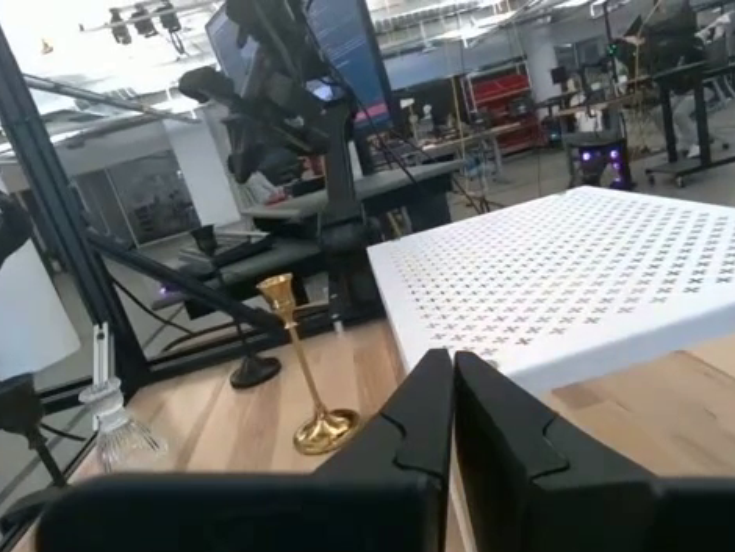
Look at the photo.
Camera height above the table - 25.8 cm
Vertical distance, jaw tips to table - 20.7 cm
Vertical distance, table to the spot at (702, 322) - 15.3 cm
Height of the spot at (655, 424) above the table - 0.0 cm
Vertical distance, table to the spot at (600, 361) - 15.0 cm
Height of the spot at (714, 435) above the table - 0.0 cm
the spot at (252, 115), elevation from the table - 31.1 cm
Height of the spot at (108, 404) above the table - 7.1 cm
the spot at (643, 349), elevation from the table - 14.9 cm
